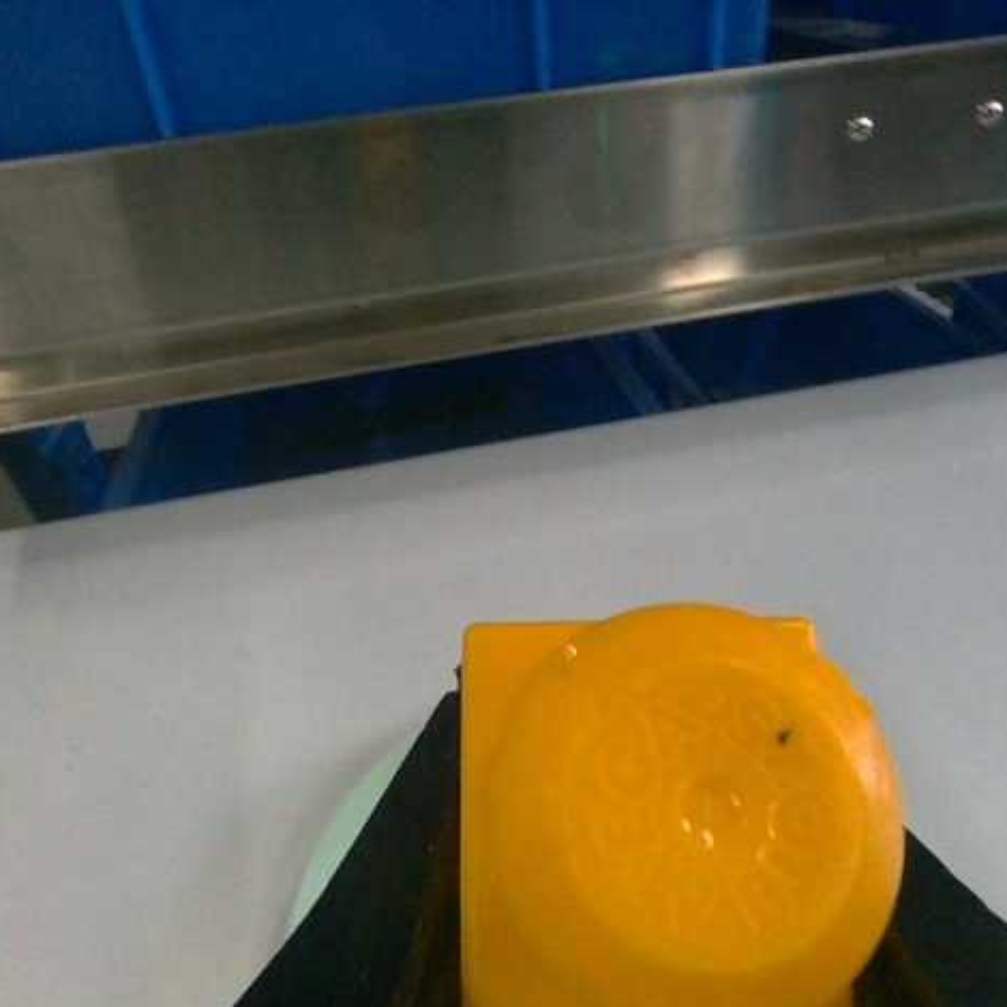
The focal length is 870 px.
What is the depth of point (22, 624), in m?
0.39
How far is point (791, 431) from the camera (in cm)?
45.3
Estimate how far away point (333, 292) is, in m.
0.34
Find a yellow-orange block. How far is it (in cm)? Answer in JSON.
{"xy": [680, 825], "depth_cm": 5.9}
